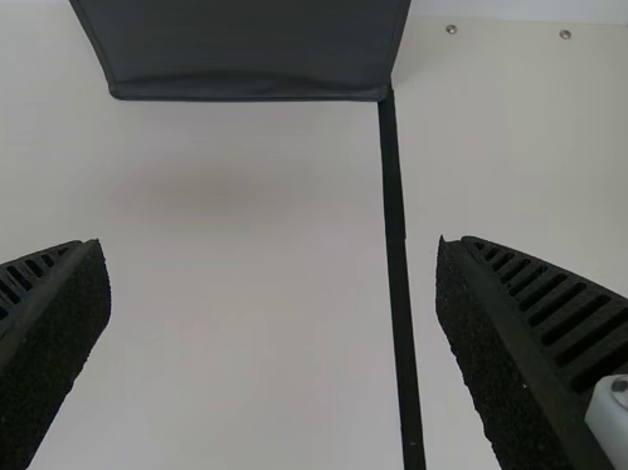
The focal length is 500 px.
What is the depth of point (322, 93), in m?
0.526
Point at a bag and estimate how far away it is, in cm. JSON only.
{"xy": [233, 10], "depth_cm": 41.4}
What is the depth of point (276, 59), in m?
0.477
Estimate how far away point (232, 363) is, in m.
0.415
